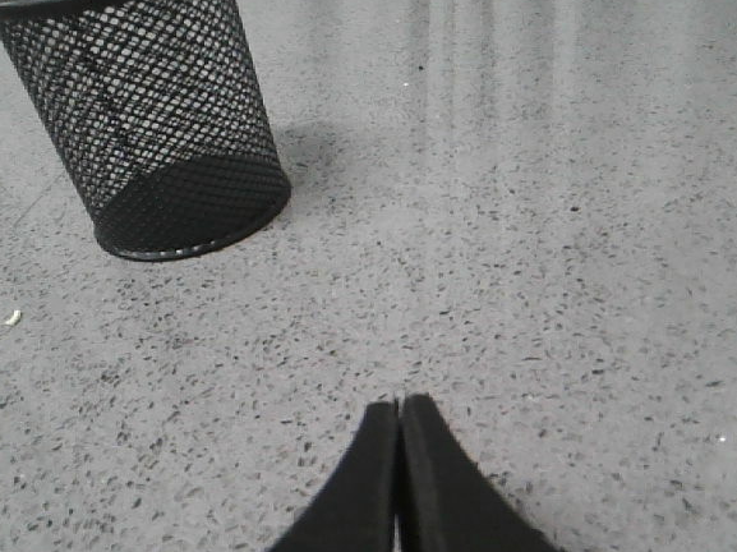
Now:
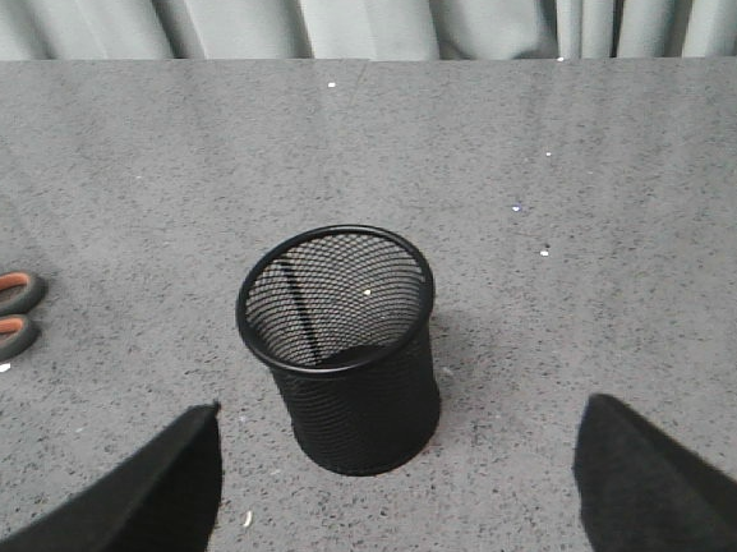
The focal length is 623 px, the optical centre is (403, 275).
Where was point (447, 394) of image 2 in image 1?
[299, 181]
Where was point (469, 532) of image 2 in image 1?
[319, 282]
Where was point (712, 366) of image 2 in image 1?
[609, 116]
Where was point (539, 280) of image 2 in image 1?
[412, 90]
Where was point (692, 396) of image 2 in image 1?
[590, 139]
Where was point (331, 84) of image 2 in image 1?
hidden
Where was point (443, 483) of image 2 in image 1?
[289, 249]
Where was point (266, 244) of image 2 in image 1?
hidden
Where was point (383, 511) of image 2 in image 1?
[206, 283]
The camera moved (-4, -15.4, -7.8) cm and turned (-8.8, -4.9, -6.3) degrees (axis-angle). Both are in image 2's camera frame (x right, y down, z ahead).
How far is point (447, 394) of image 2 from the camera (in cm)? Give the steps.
In image 1: (299, 181)
Lens distortion: small
Without the rotation = (299, 181) rotated by (8.8, 4.9, 6.3) degrees = (367, 73)
Shift in y = 73 - 394 = -321 px
Pixels from centre = 73 - 275 = -202 px
Depth = (focal length * move down - pixels from centre * move ahead) / shift = (623 * (-15.4) - (-202) * (-7.8)) / (-321) = (-9594.2 - 1575.6) / (-321) = -11169.8 / (-321) = 34.8 cm
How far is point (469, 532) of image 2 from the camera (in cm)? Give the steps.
In image 1: (319, 282)
Lens distortion: small
Without the rotation = (319, 282) rotated by (8.8, 4.9, 6.3) degrees = (377, 180)
Shift in y = 180 - 532 = -352 px
Pixels from centre = 180 - 275 = -95 px
Depth = (focal length * move down - pixels from centre * move ahead) / shift = (623 * (-15.4) - (-95) * (-7.8)) / (-352) = (-9594.2 - 741) / (-352) = -10335.2 / (-352) = 29.4 cm
